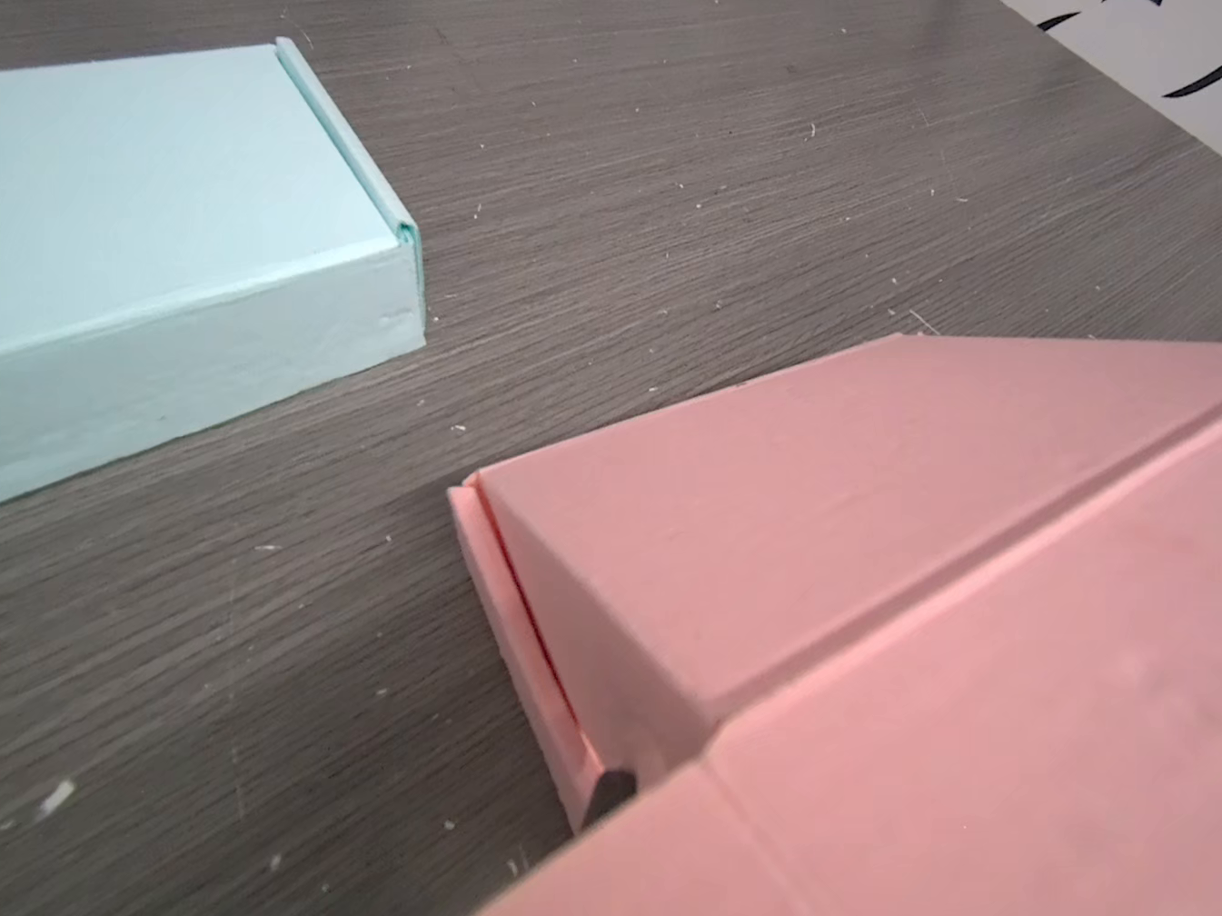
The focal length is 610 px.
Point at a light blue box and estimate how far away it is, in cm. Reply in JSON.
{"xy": [57, 262], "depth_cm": 14.6}
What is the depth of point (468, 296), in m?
0.224
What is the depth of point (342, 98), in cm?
26.8
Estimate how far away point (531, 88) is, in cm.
30.3
